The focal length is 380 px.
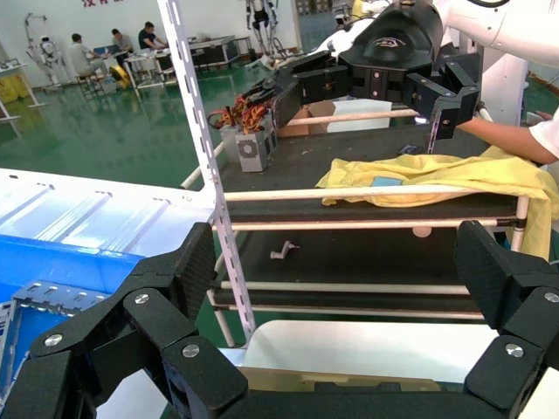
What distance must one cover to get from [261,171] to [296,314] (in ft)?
1.865

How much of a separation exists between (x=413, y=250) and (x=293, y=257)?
1.577 feet

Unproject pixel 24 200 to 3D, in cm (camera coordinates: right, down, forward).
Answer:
(-44.7, -1.6, 70.5)

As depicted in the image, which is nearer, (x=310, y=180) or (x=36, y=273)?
(x=36, y=273)

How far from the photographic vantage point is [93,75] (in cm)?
628.1

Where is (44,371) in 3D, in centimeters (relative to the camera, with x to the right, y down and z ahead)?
(-5.1, 3.5, 8.6)

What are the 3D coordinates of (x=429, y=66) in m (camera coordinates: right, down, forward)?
(0.119, -0.114, 0.294)

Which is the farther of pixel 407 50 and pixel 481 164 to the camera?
pixel 481 164

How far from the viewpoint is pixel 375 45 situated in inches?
12.05

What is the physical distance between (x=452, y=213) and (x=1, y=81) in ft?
22.428

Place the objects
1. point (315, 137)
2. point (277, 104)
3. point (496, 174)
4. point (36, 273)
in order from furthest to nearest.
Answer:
point (315, 137)
point (496, 174)
point (36, 273)
point (277, 104)

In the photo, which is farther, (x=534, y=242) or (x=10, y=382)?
(x=534, y=242)

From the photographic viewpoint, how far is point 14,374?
1.339 ft

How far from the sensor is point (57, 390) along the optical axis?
0.081m

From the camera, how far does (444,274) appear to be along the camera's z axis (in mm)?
1345

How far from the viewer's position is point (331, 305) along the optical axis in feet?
4.391

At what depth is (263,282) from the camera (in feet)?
4.711

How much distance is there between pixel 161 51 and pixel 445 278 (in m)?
5.771

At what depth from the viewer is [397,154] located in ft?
4.507

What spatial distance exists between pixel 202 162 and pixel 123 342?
562 millimetres

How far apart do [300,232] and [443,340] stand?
3.314ft

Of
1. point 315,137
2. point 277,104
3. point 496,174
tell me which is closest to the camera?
point 277,104

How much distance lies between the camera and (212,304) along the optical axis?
143.6 centimetres
